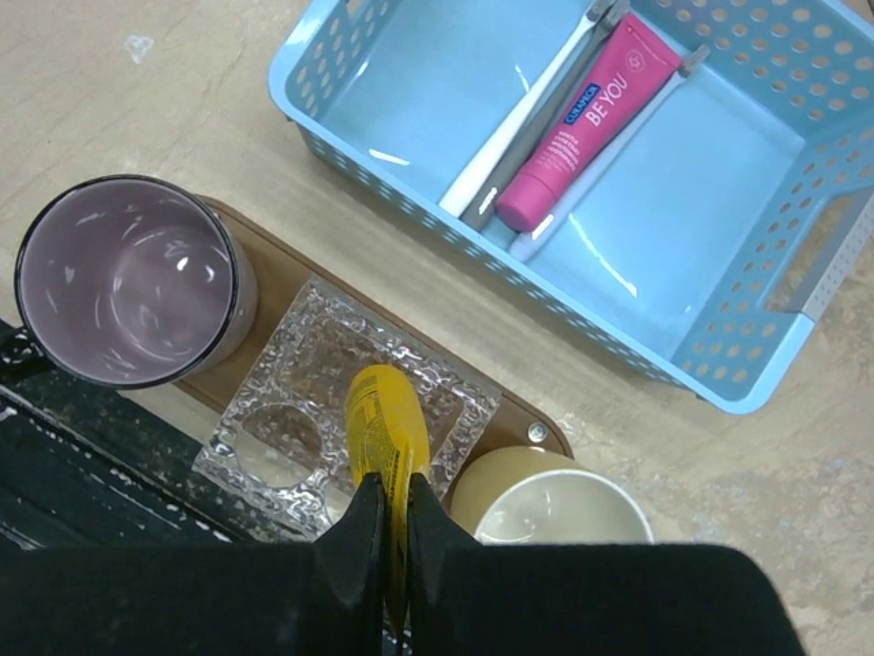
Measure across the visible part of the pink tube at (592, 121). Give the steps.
Real size ≈ 15.1 cm
Endpoints: (516, 229), (654, 35)
Size in the image = √((654 - 516)² + (229 - 35)²) = 238 px
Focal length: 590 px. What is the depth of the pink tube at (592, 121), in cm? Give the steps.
Depth = focal length · real size / size in the image = 590 · 15.1 / 238 = 37.4 cm
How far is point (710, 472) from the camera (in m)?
0.39
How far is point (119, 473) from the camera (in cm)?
35.3
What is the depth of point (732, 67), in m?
0.37
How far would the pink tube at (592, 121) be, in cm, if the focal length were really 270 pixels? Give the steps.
Depth = focal length · real size / size in the image = 270 · 15.1 / 238 = 17.1 cm
